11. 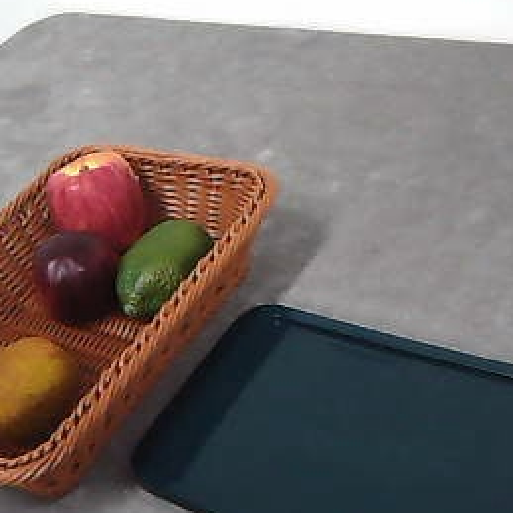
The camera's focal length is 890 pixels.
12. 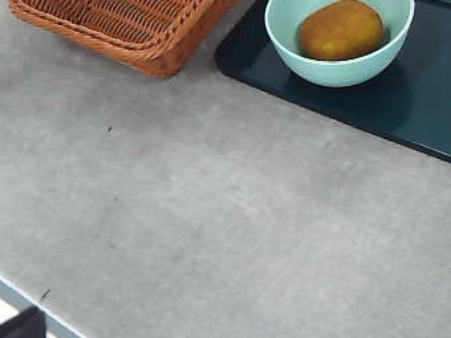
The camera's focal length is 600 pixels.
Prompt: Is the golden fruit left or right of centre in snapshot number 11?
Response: Left

